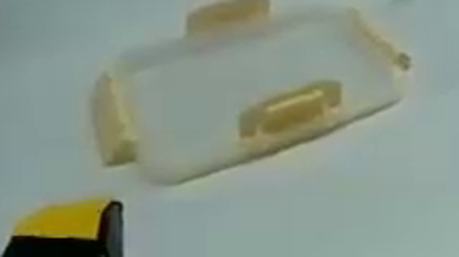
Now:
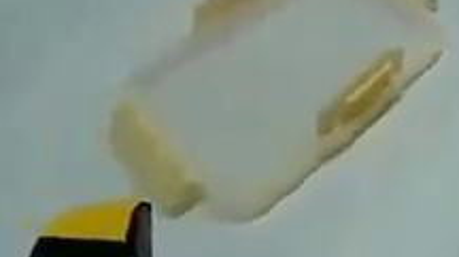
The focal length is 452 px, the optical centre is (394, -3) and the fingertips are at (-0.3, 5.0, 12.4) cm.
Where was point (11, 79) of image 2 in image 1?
[36, 38]
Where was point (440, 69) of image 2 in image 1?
[385, 114]
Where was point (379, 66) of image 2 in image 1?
[308, 91]
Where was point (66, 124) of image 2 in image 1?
[61, 80]
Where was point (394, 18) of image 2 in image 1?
[366, 65]
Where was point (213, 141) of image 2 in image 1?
[164, 120]
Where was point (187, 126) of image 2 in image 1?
[149, 104]
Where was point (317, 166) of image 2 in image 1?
[236, 161]
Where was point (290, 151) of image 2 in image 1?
[218, 143]
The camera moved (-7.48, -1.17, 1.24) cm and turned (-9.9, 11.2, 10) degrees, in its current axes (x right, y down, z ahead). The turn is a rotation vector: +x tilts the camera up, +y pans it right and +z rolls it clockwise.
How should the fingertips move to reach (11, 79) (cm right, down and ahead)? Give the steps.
Match in image 1: (36, 38)
Lens distortion: noticeable, but triangulation still works here
Corrected for the turn = (36, 38) rotated by (9.9, -11.2, -10) degrees = (-120, 42)
Shift in x = -120 − 11 = -131 px
Pixels from centre = -120 − 394 = -514 px
Depth = (focal length × move right − pixels from centre × move ahead) ÷ shift = (452 × (-7.48) − (-514) × 1.24) ÷ (-131) = (-3380.96 − (-637.36)) ÷ (-131) = -2743.6 ÷ (-131) = 20.9 cm
Right of the camera ≈ -24.7 cm
Down from the camera ≈ 5.3 cm
From the fingertips = (right, down, depth) − fingertips = (-24.7, 5.3, 20.9) − (-0.3, 5.0, 12.4) = (-24.4, 0.3, 8.5) cm
Between the fingers? no
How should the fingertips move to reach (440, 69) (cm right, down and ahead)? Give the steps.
Match in image 1: (385, 114)
Lens distortion: small
Corrected for the turn = (385, 114) rotated by (9.9, -11.2, -10) degrees = (311, 43)
Shift in x = 311 − 440 = -129 px
Pixels from centre = 311 − 394 = -83 px
Depth = (focal length × move right − pixels from centre × move ahead) ÷ shift = (452 × (-7.48) − (-83) × 1.24) ÷ (-129) = (-3380.96 − (-102.92)) ÷ (-129) = -3278.04 ÷ (-129) = 25.4 cm
Right of the camera = (x − centre x) × depth ÷ focal length = (440 − 394) × 25.4 ÷ 452 = 2.6 cm
Down from the camera = (y − centre y) × depth ÷ focal length = (69 − (-3)) × 25.4 ÷ 452 = 4.0 cm
From the fingertips = (right, down, depth) − fingertips = (2.6, 4.0, 25.4) − (-0.3, 5.0, 12.4) = (2.9, -1.0, 13.0) cm
Between the fingers? no
